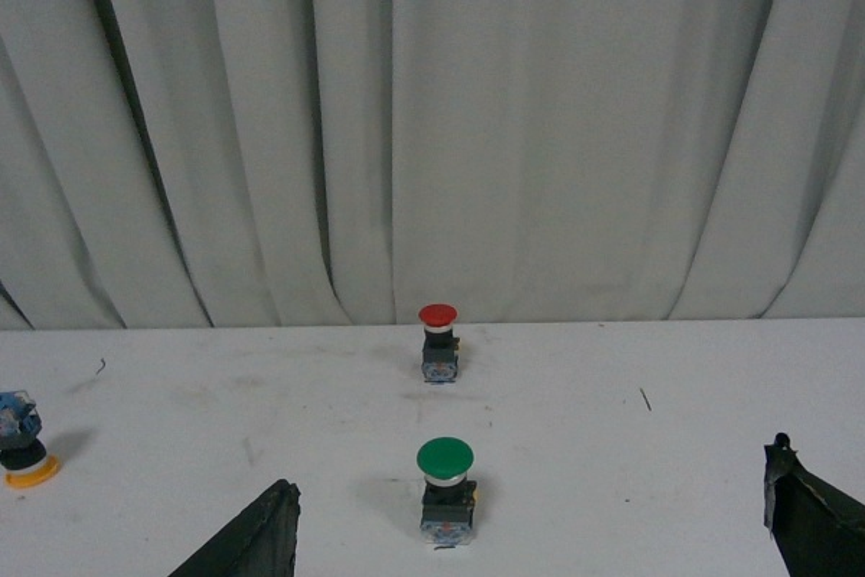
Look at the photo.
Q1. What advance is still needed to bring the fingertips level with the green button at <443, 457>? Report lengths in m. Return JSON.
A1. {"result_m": 0.222}

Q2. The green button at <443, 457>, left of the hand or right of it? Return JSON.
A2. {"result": "left"}

